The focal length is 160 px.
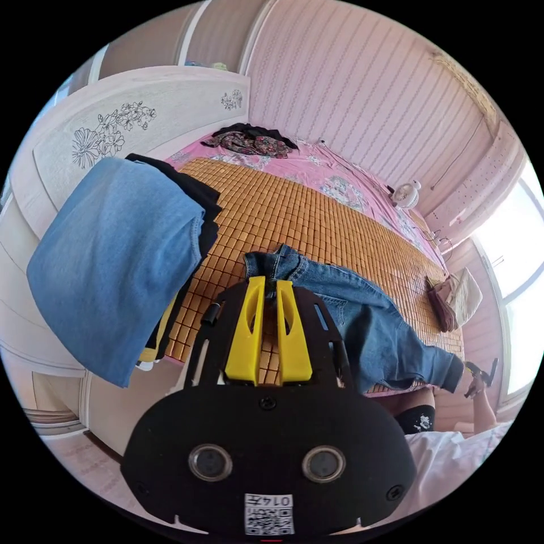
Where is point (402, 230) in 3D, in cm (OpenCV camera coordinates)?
(89.7, -32.3, 88.0)

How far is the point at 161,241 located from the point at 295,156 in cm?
118.2

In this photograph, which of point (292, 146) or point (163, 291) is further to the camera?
point (292, 146)

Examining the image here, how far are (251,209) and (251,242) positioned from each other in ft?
0.521

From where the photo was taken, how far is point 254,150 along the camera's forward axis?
798mm

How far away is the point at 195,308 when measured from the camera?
34.8cm

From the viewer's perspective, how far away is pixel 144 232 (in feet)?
0.423

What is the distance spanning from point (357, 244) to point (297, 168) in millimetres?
602

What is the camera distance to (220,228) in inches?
18.66

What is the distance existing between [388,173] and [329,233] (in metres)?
1.716

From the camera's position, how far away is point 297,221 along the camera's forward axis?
0.578 metres

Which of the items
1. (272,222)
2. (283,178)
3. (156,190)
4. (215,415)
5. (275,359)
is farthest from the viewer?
(283,178)

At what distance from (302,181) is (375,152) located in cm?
136.8

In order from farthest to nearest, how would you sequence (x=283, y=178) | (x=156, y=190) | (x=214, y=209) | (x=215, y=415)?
(x=283, y=178) → (x=214, y=209) → (x=156, y=190) → (x=215, y=415)

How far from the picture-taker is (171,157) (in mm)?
607

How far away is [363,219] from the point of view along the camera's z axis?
751 millimetres

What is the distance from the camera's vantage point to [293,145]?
1.036 m

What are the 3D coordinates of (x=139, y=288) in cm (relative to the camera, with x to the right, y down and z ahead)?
(-14.3, 1.2, 13.2)

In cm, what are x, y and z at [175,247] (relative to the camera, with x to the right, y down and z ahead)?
(-10.7, -3.2, 15.1)

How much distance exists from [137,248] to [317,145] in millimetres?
1849

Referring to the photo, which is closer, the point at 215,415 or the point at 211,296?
the point at 215,415

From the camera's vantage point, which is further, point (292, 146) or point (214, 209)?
point (292, 146)

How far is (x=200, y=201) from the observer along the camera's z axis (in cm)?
17.8
